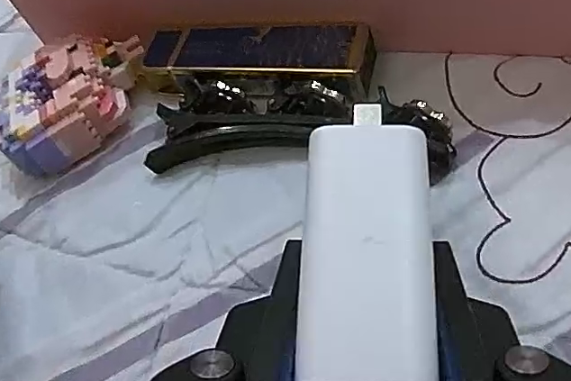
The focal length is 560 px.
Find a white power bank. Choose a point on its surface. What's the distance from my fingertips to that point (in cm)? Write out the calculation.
Where the fingertips would meet: at (368, 274), depth: about 12.9 cm
White power bank: at (366, 351), depth: about 8.1 cm
Ahead = object depth - fingertip depth = 8.1 - 12.9 = -4.8 cm
Right of the fingertips: about -0.1 cm
Down from the fingertips: about -0.1 cm
Total distance = sqrt(ahead^2 + right^2 + down^2) = sqrt((-4.8)^2 + (-0.1)^2 + (-0.1)^2) = 4.8 cm
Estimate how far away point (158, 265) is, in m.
0.146
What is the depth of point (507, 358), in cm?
7.4
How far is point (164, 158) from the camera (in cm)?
16.4
